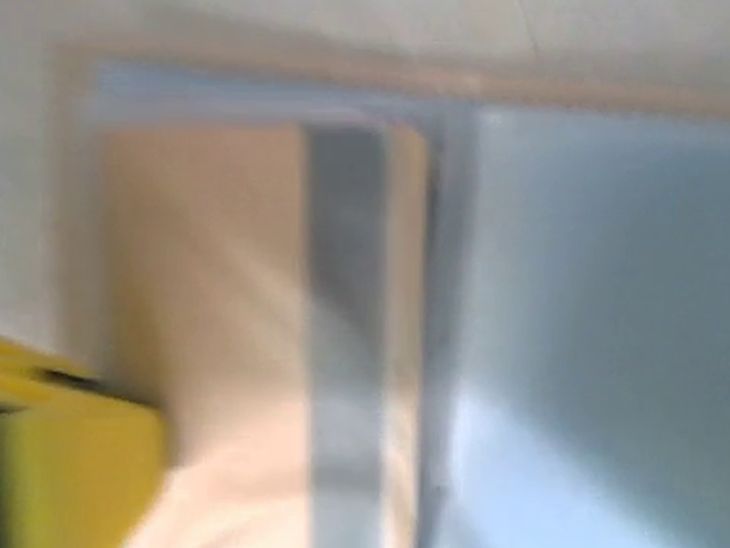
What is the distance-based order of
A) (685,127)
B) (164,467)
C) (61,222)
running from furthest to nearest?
(61,222) > (164,467) > (685,127)

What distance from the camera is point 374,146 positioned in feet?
0.41

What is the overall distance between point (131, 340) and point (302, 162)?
0.05 meters

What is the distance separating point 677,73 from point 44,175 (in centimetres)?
12.5

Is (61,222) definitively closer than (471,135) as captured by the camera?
No

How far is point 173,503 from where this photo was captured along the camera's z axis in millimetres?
153

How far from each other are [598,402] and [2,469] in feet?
0.29

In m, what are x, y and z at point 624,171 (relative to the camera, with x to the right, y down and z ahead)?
(0.038, -0.015, 0.111)

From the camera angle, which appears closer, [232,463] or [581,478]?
[581,478]

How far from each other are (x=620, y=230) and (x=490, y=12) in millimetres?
38

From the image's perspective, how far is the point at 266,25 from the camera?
13.2 cm

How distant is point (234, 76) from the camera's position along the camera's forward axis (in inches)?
5.35

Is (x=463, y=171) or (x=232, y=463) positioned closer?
(x=463, y=171)

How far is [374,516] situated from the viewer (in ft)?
0.46

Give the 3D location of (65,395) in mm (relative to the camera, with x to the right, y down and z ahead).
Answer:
(-46, 18, 112)

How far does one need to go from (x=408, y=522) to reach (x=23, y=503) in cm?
7.1

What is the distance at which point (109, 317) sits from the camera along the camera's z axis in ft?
0.49

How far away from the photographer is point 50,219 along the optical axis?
0.533 ft

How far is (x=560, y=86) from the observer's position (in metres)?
0.11

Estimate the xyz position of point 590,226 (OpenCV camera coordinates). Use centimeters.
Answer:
(3.4, -0.7, 11.4)

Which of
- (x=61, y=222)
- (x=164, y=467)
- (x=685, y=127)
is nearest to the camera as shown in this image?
(x=685, y=127)

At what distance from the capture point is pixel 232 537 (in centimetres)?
15.1
